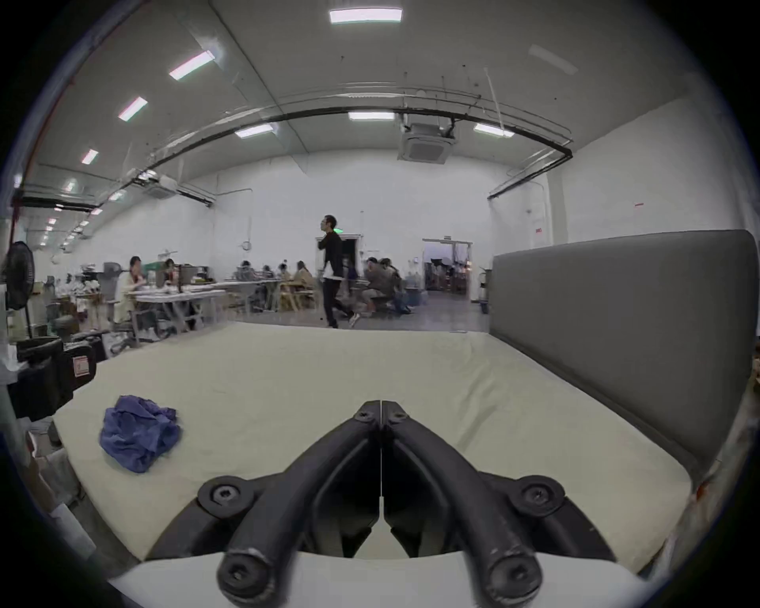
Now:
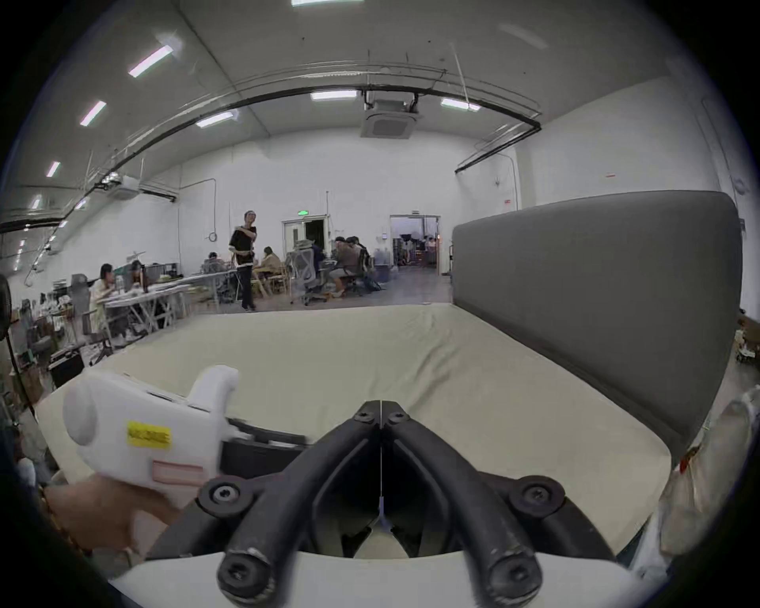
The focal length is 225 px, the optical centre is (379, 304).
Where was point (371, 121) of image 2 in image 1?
[409, 144]
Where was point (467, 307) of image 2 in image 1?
[504, 338]
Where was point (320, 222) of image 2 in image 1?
[353, 241]
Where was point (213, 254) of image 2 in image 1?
[246, 262]
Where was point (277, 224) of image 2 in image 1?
[310, 239]
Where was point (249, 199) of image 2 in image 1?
[284, 212]
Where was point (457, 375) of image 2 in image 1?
[500, 406]
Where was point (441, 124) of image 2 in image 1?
[476, 150]
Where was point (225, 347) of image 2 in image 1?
[261, 358]
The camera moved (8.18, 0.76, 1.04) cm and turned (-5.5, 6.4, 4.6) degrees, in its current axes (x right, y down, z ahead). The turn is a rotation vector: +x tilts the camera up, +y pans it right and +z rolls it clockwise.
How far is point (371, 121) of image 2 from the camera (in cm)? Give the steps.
In image 1: (409, 144)
Lens distortion: too large to triangulate
Depth by eye ≈ 318.0 cm
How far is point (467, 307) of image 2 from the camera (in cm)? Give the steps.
In image 1: (504, 338)
Lens distortion: too large to triangulate
Depth by eye ≈ 124.4 cm
